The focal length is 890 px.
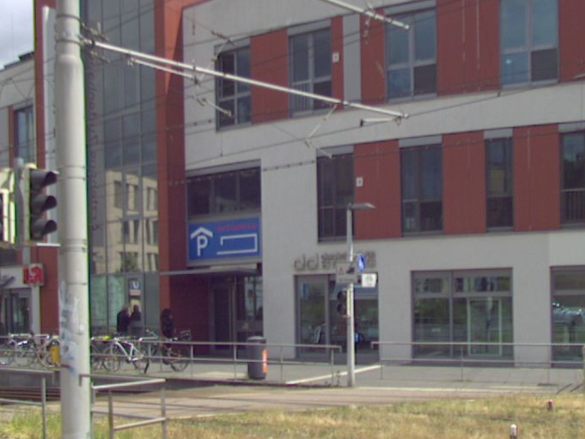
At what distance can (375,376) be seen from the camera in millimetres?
23472

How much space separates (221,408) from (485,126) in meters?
13.8

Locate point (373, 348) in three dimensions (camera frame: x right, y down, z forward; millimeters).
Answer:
(2013, 3133, 22260)

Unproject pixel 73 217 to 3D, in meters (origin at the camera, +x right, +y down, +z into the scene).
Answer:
(-2.61, -0.02, 10.57)

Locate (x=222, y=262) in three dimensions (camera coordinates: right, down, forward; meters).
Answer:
(-2.44, 1.46, 30.82)

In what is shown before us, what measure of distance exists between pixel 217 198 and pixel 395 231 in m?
7.06

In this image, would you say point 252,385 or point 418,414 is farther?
point 252,385

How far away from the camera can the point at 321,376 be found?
23.5 m

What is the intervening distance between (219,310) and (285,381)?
11134mm

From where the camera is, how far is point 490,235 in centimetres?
2607

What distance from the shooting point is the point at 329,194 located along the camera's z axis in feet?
94.2

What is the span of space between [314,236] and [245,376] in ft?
20.7

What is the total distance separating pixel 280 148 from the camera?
29.6 m

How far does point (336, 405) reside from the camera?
648 inches

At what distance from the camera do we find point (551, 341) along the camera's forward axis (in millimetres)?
25233

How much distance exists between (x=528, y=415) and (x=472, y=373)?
10.6 m

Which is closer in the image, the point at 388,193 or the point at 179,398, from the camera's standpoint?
the point at 179,398

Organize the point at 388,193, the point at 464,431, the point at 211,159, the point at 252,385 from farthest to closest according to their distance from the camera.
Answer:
the point at 211,159
the point at 388,193
the point at 252,385
the point at 464,431

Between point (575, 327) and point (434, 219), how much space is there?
501 centimetres

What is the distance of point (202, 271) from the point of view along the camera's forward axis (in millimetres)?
31929

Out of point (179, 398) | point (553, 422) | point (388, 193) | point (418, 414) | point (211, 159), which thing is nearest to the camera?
point (553, 422)

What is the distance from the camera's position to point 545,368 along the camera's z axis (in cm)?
2518

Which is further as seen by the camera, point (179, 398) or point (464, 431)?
point (179, 398)
